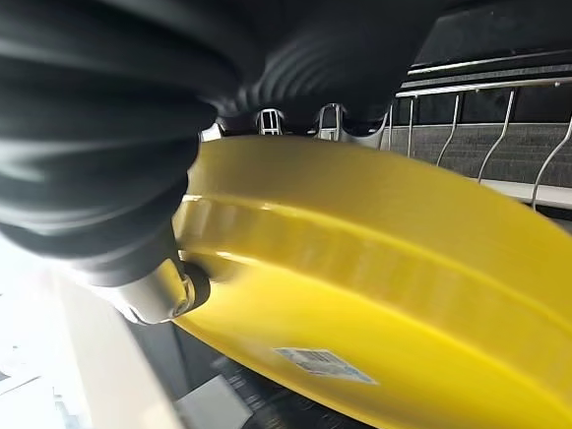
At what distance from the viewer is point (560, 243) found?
81 millimetres

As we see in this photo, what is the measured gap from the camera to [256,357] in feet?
0.746

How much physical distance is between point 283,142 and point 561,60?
0.255 metres

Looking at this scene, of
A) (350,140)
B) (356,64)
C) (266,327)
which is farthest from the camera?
(266,327)

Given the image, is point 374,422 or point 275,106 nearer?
point 275,106

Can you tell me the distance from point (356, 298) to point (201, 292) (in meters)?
0.069

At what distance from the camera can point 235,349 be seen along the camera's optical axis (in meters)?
0.226

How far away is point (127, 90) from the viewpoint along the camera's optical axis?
0.157ft

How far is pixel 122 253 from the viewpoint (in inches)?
2.63

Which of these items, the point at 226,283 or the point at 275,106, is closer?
the point at 275,106

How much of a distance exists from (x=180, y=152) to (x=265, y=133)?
0.050 m

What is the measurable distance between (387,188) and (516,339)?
0.047 meters

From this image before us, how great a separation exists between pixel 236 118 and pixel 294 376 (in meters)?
0.201

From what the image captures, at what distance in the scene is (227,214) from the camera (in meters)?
0.091

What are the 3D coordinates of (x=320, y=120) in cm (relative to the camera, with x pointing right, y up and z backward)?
(1.2, 3.2, -10.8)

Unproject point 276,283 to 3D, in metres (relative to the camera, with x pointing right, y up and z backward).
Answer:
(-0.004, -0.028, -0.124)

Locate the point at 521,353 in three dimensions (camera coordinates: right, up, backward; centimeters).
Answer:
(5.5, -3.3, -7.2)

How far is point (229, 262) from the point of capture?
0.378 feet

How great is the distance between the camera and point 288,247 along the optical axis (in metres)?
0.082

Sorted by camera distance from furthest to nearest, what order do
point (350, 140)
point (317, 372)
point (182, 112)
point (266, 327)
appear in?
point (317, 372) → point (266, 327) → point (350, 140) → point (182, 112)

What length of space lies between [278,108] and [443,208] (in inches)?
2.14

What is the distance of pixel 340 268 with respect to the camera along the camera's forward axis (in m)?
0.077

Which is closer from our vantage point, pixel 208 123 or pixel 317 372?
pixel 208 123
